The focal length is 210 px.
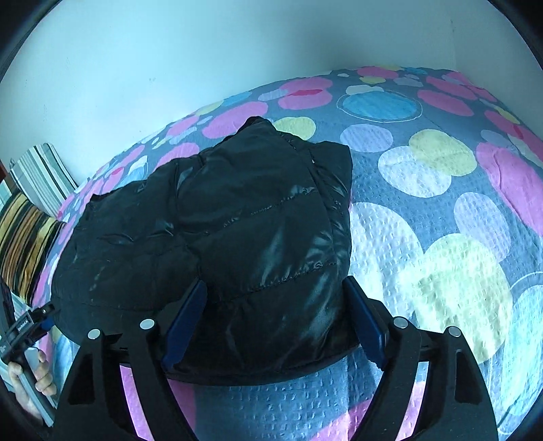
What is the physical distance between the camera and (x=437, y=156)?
184 mm

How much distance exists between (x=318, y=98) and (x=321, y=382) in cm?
45.2

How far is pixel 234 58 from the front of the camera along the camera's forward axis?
0.470 meters

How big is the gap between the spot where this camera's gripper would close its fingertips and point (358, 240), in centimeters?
7.9

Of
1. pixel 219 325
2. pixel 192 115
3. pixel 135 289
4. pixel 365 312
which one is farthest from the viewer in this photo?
pixel 192 115

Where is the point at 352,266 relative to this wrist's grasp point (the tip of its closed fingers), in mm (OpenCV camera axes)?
(57, -7, 19)

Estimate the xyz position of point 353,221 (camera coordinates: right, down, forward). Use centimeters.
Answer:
(6.9, -0.5, 17.3)

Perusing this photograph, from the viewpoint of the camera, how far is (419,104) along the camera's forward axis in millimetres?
268

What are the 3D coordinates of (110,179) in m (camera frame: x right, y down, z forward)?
(-0.535, -0.154, 0.507)

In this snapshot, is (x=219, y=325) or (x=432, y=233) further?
(x=432, y=233)

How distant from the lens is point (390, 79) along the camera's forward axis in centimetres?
36.8

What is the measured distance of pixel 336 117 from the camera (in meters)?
0.296

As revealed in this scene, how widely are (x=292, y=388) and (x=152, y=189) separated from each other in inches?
8.71

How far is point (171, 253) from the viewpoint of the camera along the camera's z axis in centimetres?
14.0

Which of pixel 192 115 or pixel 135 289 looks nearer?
pixel 135 289

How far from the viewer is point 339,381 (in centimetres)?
9.8

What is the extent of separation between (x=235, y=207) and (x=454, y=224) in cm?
18.7

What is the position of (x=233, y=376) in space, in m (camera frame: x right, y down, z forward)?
(-0.024, 0.087, 0.097)

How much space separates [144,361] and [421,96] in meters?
0.524

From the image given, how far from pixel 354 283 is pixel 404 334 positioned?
4.3 centimetres

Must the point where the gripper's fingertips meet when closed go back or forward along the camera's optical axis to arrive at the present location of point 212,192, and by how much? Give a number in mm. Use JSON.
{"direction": "forward", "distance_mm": 29}

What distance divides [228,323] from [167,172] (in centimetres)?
17.7

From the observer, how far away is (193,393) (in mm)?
112

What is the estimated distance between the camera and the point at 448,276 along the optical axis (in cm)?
11.2

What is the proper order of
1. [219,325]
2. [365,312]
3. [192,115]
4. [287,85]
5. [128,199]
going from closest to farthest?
[365,312] < [219,325] < [128,199] < [287,85] < [192,115]

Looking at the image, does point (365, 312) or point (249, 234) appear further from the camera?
point (249, 234)

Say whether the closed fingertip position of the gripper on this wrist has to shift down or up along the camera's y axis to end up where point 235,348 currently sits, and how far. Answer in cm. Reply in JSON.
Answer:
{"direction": "down", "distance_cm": 3.1}
